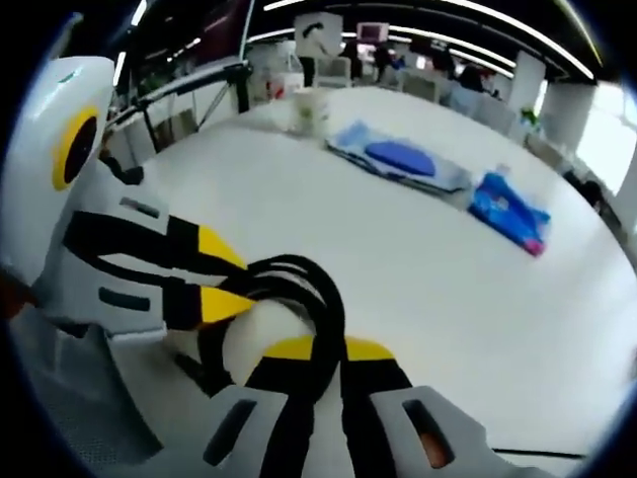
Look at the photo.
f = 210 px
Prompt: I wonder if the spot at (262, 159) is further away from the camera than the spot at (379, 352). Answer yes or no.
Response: yes

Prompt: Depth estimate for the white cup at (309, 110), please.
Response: 30.3 centimeters

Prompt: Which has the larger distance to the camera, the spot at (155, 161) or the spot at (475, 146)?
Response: the spot at (475, 146)

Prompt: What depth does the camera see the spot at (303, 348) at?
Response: 8.7 centimeters

